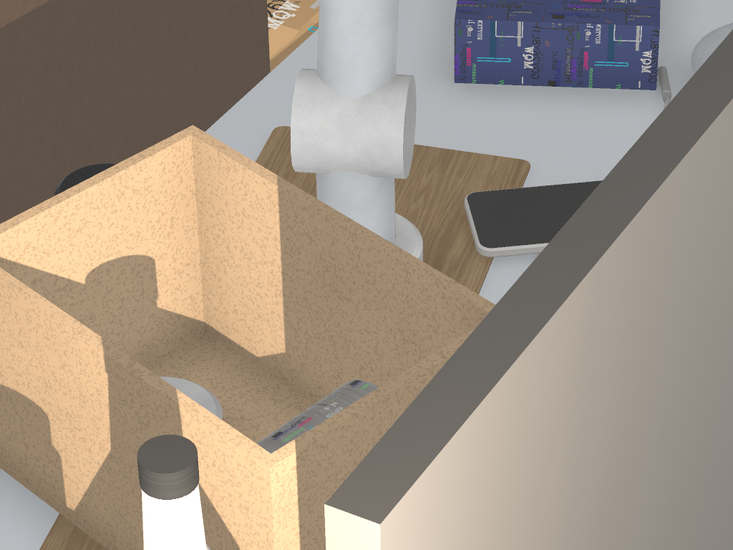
**Question:** Checking: how far is pixel [323, 409] from my camera right now? A rough figure will do.
**Answer:** 1.6 metres.

**Question:** Camera-to-pixel [47, 191] range? A rough figure will do.
**Answer:** 2.6 metres.

**Question:** Let me know the depth of pixel [371, 283]. A rough figure will do.
**Answer:** 1.7 metres.

**Question:** In this photo, does pixel [58, 190] lie less than 3 metres from the point the shot was taken from? Reply YES or NO.
**Answer:** YES.

**Question:** What distance is pixel [42, 534] from the camera at? A rough figure will do.
**Answer:** 1.7 metres.

**Question:** How much distance separates the camera from pixel [422, 114]? A rough figure will do.
**Answer:** 2.1 metres.

**Question:** How far does the camera sit from pixel [575, 168]? A rough figure will do.
**Answer:** 2.0 metres.

